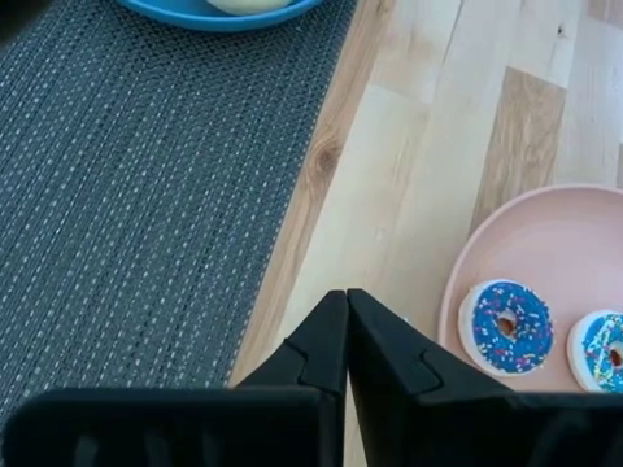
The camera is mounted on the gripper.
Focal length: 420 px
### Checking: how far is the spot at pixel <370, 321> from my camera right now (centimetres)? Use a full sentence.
The distance from the camera to the spot at pixel <370, 321> is 8.4 cm.

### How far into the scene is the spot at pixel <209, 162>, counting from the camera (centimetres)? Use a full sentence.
The z-distance from the camera to the spot at pixel <209, 162> is 23.8 cm.

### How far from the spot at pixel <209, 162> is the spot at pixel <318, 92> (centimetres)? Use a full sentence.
Between the spot at pixel <318, 92> and the spot at pixel <209, 162>, the distance is 8.2 cm.

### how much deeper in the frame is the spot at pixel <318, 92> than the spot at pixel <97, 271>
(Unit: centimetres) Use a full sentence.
From the viewpoint, the spot at pixel <318, 92> is farther than the spot at pixel <97, 271> by approximately 5.0 cm.

